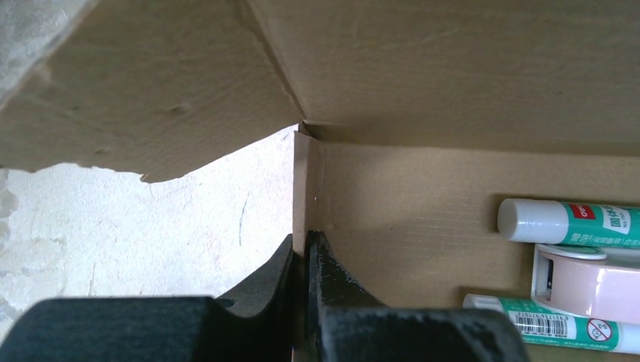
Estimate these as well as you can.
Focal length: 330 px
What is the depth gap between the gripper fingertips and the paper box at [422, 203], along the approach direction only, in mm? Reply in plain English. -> Looks like 22 mm.
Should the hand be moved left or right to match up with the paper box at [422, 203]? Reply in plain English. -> Looks like right.
